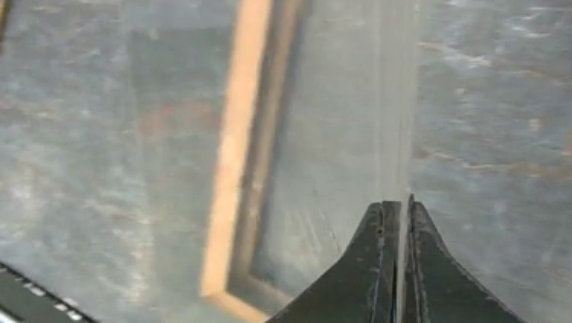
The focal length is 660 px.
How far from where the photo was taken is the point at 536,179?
0.258 m

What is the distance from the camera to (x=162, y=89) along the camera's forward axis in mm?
351

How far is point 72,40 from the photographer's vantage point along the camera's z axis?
0.371 meters

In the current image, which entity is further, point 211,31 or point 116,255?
point 116,255

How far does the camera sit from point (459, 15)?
248mm

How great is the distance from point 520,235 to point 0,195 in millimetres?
345

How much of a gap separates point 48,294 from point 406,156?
31.0 centimetres

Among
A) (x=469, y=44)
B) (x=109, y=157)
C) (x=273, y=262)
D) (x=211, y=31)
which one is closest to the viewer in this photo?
(x=469, y=44)

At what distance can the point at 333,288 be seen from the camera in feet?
0.307

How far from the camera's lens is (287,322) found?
8.4 centimetres

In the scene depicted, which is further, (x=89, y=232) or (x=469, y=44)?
(x=89, y=232)

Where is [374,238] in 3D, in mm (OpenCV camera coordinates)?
(16, 13, 115)

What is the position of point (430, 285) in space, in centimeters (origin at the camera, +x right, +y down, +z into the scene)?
(2.1, 1.8, 9.2)

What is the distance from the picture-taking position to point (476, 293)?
0.088 m

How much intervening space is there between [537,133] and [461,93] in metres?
0.035

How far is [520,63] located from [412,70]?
0.151 feet

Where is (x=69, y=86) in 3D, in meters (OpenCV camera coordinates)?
(-0.116, -0.042, 0.388)

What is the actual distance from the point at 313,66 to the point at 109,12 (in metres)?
0.117

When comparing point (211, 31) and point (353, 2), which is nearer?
point (353, 2)

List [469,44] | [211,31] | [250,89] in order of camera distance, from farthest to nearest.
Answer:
[211,31] > [250,89] > [469,44]

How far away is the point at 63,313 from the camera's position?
49.1cm

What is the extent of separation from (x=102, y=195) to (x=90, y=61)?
8.5cm

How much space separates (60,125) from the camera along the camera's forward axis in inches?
16.00
